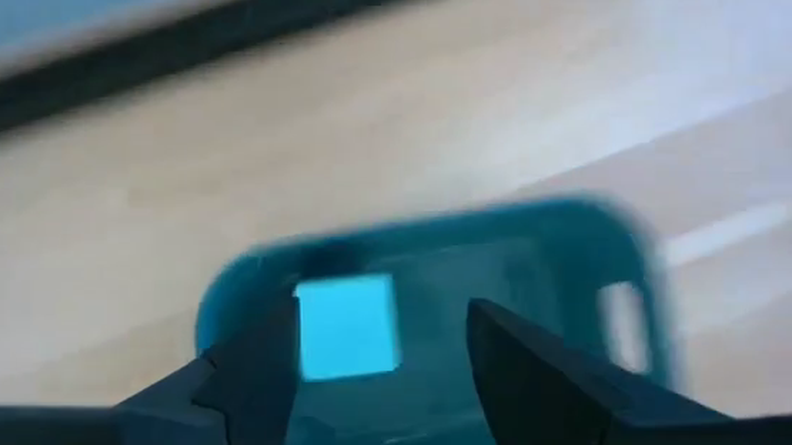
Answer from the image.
Q1. how far in front of the tool tip is the pale teal block located at <347, 325>, along the approach
A1. approximately 48 millimeters

Q2. State the lateral offset of the pale teal block located at <347, 325> with respect to the gripper tips.
A2. 8 millimeters left

